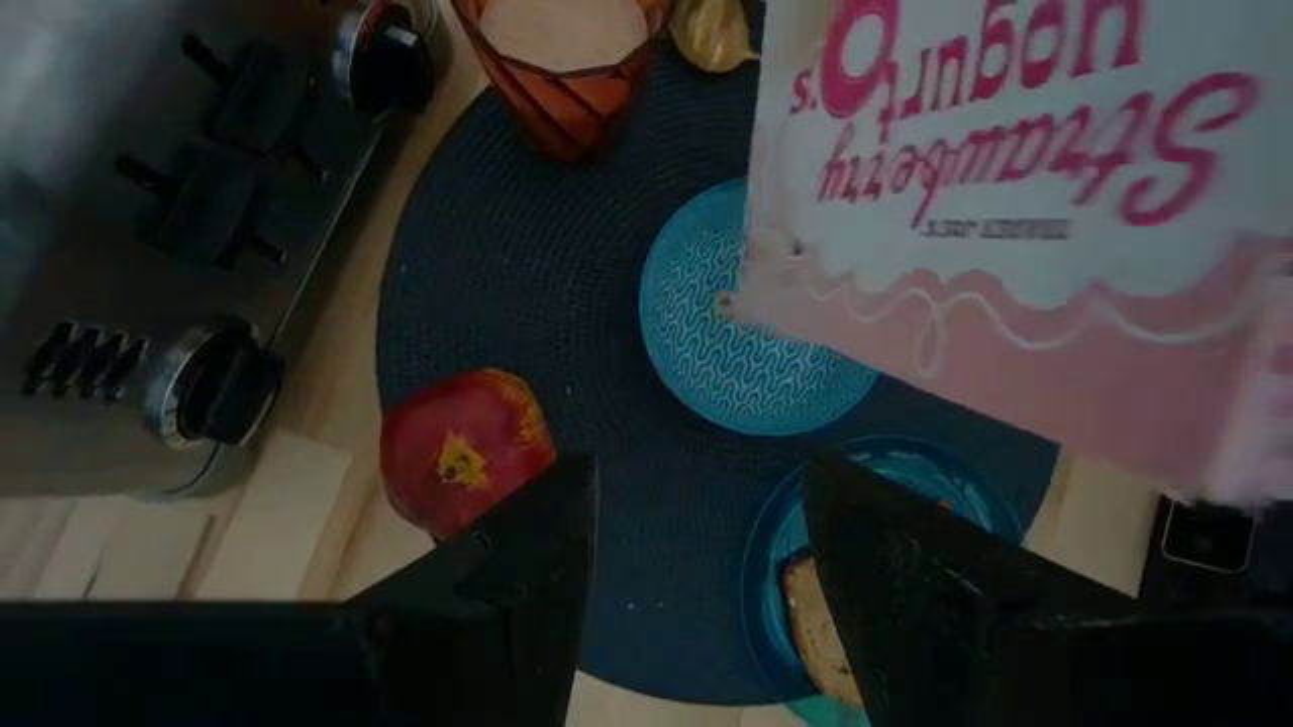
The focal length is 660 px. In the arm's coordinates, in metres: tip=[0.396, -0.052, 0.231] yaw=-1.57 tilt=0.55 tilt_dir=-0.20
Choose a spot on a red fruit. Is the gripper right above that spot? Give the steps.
Red fruit: pixel (465, 449)
Going straight down, the gripper lands at: (616, 492)
Gap right in the image ≈ -0.064 m
Gap up in the image ≈ 0.017 m
Image right, in the arm's axes = (cos(yaw), sin(yaw)) = (cos(-1.57), sin(-1.57)) = (0.001, -1.000)
Image up, in the arm's axes = (-sin(yaw), cos(yaw)) = (1.000, 0.001)
Move = gap right * image right + gap up * image up = -0.064 * (0.001, -1.000) + 0.017 * (1.000, 0.001) = (0.017, 0.064) m
New position = tip + move = (0.396, -0.052) + (0.017, 0.064) = (0.413, 0.012) m
Length of the move = sqrt(0.017^2 + 0.064^2) = 0.066 m
Lined up (within 0.02 m)? 0.066 >= 0.02, so no
